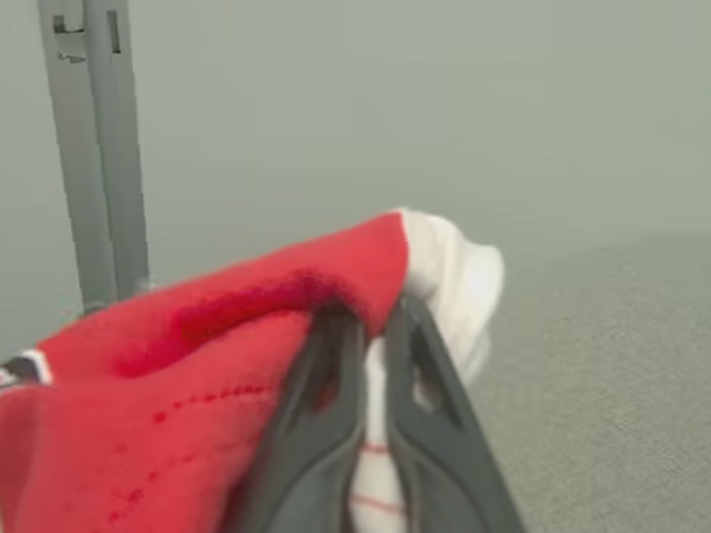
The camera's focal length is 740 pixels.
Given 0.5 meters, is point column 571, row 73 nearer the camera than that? No
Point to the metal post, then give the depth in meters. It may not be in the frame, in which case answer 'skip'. column 85, row 30, 0.600 meters
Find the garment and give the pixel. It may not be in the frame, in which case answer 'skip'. column 95, row 483
